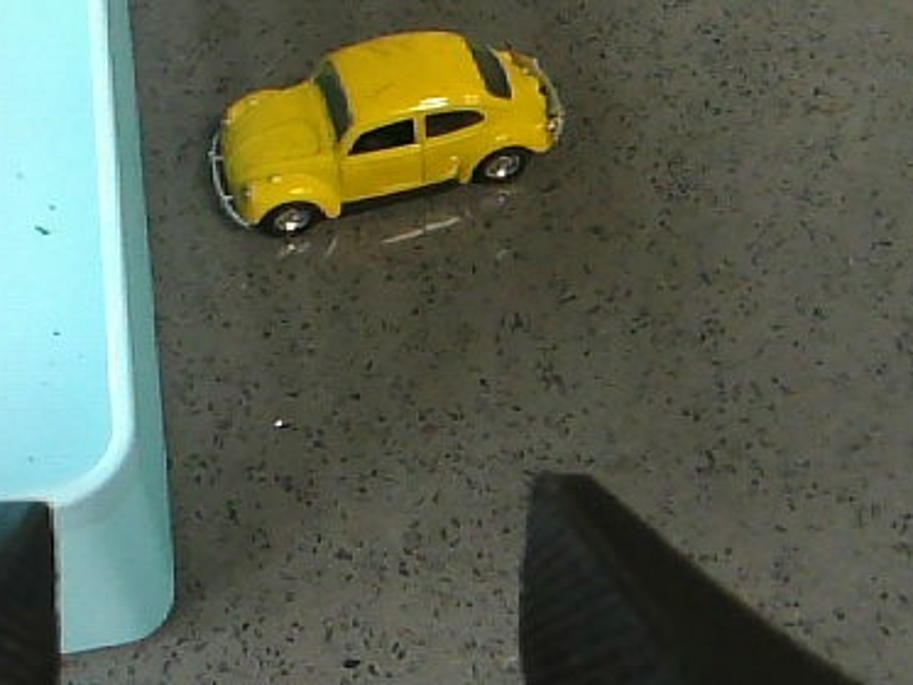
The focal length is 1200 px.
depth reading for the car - 35.8 centimeters.
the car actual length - 11.1 centimeters.
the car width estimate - 4.9 centimeters.
